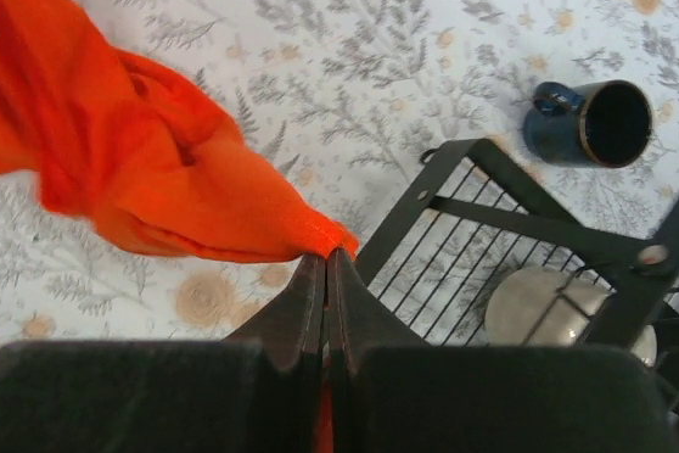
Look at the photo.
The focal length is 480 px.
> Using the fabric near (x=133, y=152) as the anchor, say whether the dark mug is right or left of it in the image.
right
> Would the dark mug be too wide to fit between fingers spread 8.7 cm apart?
no
